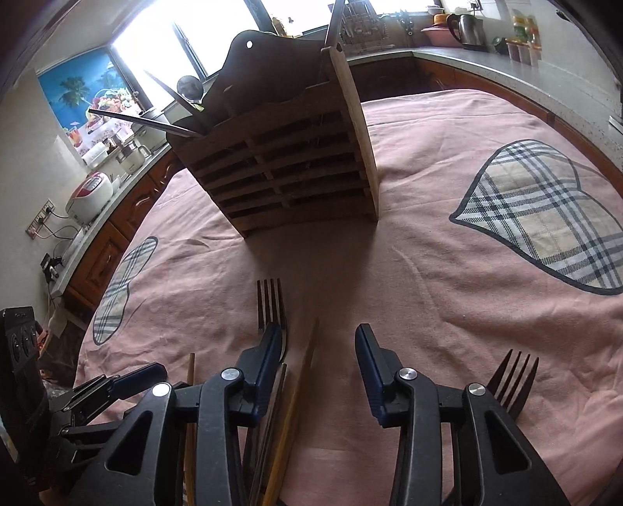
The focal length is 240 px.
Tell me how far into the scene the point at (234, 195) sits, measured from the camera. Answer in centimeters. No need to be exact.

The depth is 20 cm.

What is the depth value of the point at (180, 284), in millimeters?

The point at (180, 284) sits about 228 mm away.

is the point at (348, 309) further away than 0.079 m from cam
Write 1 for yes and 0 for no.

1

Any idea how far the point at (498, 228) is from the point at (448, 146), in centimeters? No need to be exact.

approx 13 cm

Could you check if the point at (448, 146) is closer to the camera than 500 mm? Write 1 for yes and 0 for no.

1

